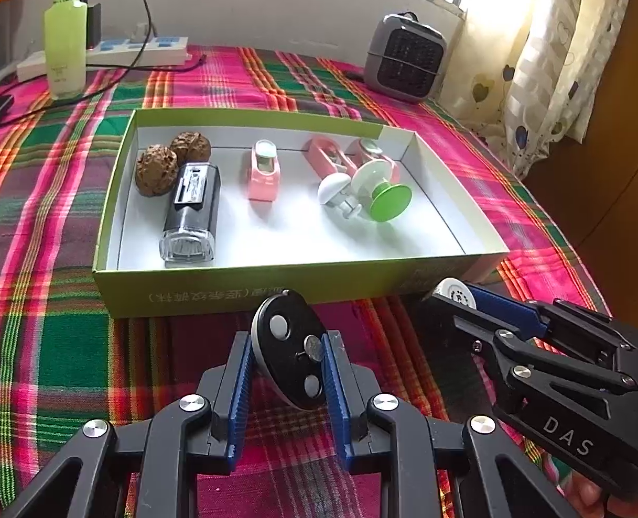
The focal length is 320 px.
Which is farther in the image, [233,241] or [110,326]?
[233,241]

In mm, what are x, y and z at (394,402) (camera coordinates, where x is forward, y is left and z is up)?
(80, -21, -39)

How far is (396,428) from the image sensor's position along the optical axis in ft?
0.230

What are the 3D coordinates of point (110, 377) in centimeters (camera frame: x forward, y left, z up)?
(11.2, 8.9, -5.2)

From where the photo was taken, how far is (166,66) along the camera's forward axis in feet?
1.107

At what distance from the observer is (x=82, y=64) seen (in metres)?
0.229

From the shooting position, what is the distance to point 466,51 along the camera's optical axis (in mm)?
603

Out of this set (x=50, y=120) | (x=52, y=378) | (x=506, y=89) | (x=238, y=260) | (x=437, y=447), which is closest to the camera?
(x=437, y=447)

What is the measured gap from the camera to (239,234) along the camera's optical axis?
0.183 m

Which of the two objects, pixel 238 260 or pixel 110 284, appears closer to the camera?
pixel 110 284

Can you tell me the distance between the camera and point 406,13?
40.0cm

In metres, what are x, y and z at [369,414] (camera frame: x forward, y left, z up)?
(0.078, -0.014, -0.041)

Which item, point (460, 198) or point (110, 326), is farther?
point (460, 198)

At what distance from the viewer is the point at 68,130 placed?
0.663ft

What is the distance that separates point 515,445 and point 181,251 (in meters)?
0.158

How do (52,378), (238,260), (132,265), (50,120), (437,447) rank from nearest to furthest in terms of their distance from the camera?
(437,447)
(52,378)
(132,265)
(238,260)
(50,120)

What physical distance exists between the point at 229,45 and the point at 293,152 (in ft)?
1.427

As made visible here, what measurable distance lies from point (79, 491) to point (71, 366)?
9.2 cm

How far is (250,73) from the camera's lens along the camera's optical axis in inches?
14.57

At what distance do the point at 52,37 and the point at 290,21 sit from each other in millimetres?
458

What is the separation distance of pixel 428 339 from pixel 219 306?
11.8 centimetres

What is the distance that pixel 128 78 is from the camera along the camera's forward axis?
0.944 ft

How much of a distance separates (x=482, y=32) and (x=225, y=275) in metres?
0.802
